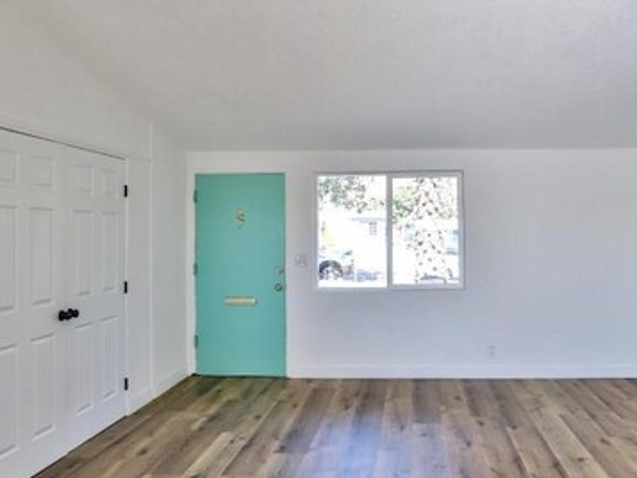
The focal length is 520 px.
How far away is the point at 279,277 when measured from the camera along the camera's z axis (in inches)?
197

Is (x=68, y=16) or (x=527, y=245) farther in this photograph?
(x=527, y=245)

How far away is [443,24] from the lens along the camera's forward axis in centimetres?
288

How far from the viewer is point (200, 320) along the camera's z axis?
5137mm

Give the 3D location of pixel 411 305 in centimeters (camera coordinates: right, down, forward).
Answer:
(90, 63, 483)

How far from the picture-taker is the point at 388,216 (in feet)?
16.0

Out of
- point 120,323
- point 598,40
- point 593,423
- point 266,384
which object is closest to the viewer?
point 598,40

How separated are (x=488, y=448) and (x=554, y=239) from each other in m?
2.25

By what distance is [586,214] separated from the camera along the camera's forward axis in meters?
4.56

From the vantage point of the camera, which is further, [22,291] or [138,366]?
[138,366]

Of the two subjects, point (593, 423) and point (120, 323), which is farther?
point (120, 323)

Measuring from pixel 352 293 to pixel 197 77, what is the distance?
92.2 inches

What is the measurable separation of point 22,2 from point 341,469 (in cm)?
315

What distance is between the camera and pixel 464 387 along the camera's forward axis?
4.46 meters

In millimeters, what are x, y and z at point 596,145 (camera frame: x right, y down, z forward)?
(2567, -863, 4430)

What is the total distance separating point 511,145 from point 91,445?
4.02 meters

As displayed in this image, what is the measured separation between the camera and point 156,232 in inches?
180

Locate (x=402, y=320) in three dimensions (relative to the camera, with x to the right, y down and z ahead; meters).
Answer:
(0.81, 0.77, 4.84)

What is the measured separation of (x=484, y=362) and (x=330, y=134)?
8.34 ft

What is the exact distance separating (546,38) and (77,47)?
2.89 m

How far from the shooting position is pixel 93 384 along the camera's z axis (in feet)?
12.4

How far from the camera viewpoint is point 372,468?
3.05 meters

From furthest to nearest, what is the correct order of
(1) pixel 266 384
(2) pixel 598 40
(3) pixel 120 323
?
(1) pixel 266 384, (3) pixel 120 323, (2) pixel 598 40
